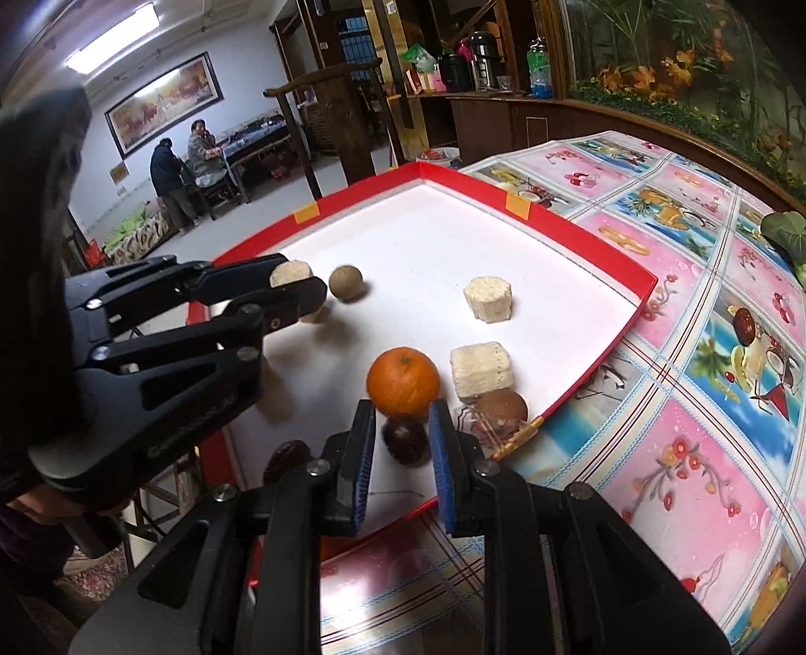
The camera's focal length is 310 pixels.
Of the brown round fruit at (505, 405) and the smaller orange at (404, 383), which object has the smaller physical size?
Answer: the brown round fruit
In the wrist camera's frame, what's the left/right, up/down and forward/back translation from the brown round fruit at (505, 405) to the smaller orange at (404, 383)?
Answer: left: 4.0 cm, up: 0.8 cm, forward: 1.3 cm
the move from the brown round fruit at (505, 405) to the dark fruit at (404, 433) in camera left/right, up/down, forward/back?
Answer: left: 4.0 cm, down: 1.1 cm, forward: 0.4 cm
